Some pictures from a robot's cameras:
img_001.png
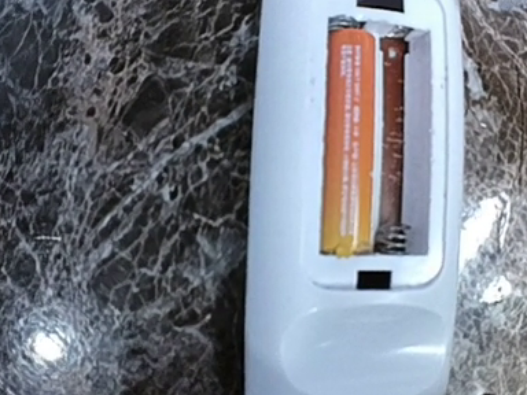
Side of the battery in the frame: right.
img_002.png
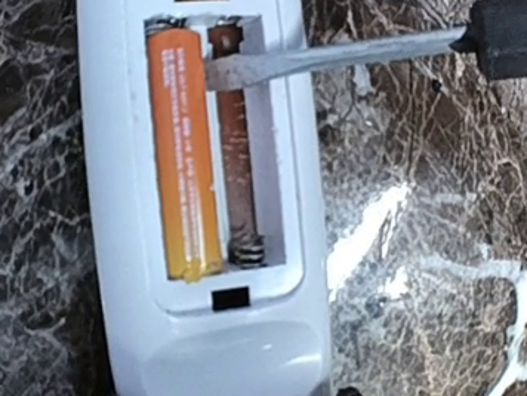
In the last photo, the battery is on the left.
